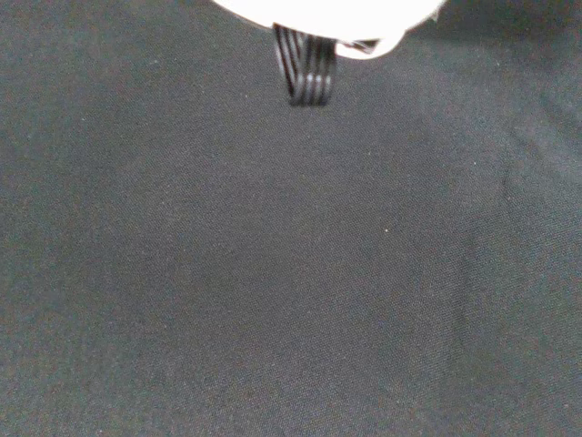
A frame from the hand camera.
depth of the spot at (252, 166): 22 cm
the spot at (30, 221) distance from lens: 22 cm
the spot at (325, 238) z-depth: 21 cm
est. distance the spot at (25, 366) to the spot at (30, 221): 5 cm
